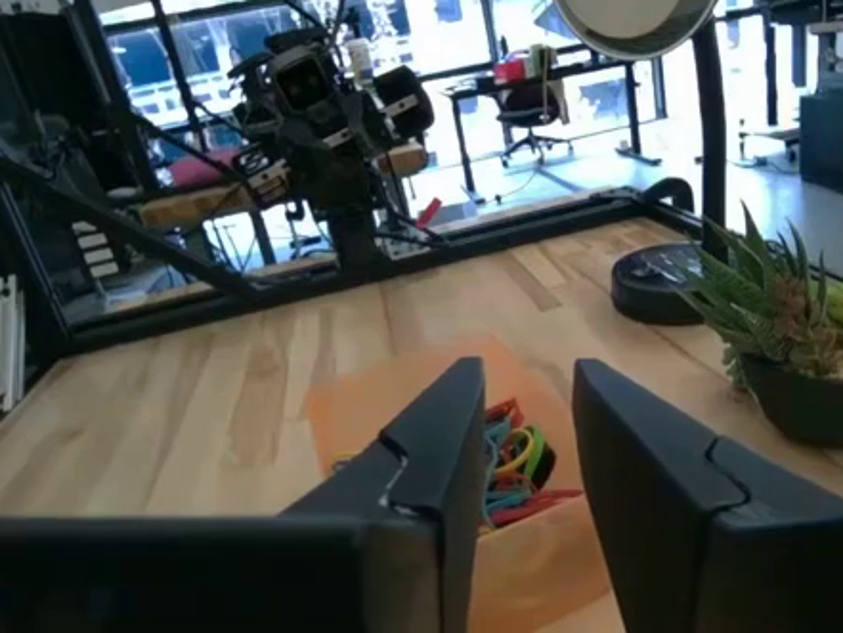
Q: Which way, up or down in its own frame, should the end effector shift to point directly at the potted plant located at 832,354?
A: Down.
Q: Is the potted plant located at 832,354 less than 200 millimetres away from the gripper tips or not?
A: No.
